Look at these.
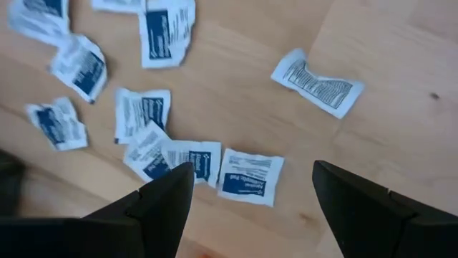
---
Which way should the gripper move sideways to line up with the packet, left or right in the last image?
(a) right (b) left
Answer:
a
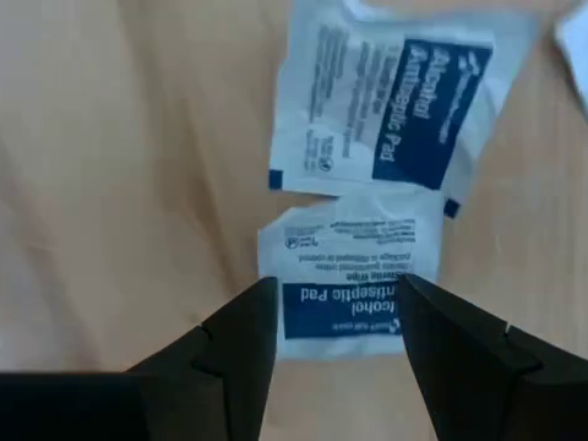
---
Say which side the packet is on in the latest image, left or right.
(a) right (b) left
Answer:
a
